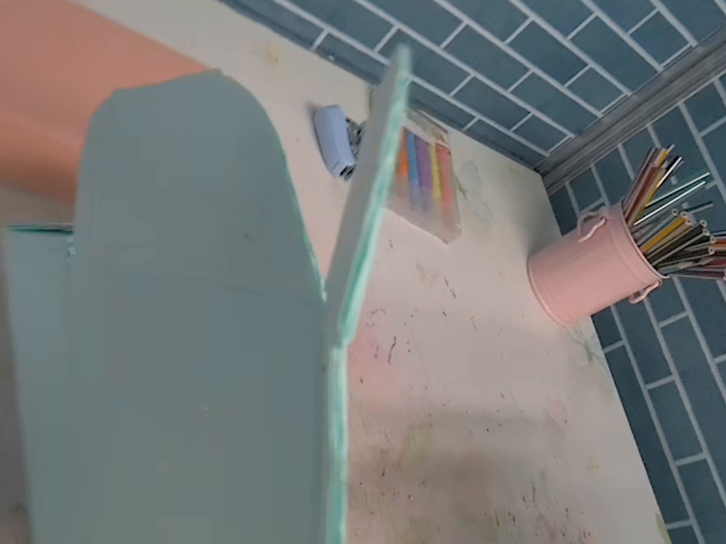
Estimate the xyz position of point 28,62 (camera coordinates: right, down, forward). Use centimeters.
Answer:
(-18.4, -10.5, 31.3)

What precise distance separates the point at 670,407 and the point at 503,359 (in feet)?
0.977

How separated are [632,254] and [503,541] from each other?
0.317 meters

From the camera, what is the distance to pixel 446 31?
667 millimetres

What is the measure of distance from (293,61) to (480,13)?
8.86 inches

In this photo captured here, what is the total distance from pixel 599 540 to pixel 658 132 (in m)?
0.518

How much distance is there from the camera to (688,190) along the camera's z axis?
0.662 m

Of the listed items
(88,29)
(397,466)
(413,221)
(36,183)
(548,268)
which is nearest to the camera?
(36,183)

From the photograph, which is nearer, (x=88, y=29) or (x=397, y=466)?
(x=88, y=29)

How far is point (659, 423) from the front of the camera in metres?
0.735

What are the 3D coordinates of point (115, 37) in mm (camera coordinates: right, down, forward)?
(-157, -134, 363)

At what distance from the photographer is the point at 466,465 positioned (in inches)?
18.30

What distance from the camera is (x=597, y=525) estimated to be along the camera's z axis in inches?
21.78

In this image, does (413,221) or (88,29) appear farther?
(413,221)

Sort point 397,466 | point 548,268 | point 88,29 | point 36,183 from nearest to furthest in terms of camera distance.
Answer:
point 36,183 < point 88,29 < point 397,466 < point 548,268

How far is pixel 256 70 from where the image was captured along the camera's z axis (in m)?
0.519

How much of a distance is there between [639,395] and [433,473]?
1.462 feet

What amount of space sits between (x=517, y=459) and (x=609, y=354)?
1.143 feet

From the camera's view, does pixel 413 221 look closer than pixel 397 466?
No

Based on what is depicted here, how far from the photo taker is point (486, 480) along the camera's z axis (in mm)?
472

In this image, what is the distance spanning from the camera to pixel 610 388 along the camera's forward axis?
0.705m

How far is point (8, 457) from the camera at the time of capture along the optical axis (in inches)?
9.91

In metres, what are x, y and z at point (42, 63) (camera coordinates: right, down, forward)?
(-0.179, -0.106, 0.318)
